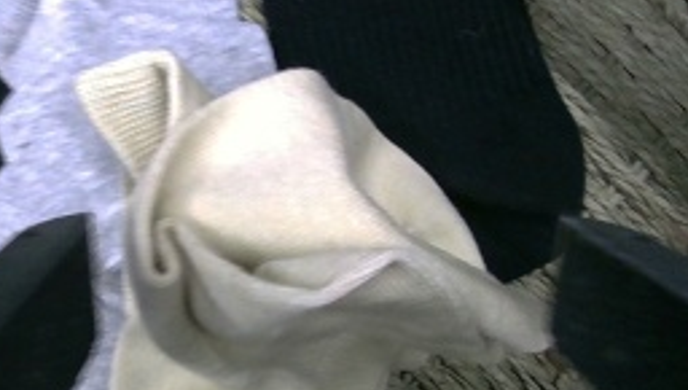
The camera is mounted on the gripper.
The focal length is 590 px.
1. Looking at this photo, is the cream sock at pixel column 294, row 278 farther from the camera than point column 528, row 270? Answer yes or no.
No
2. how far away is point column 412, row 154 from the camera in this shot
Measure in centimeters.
16.7 centimeters
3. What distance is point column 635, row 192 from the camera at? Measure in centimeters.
18.3 centimeters
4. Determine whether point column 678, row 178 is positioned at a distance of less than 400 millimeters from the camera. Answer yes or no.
Yes
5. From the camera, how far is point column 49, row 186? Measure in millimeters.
137 millimeters
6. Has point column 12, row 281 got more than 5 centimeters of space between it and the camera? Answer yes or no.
Yes
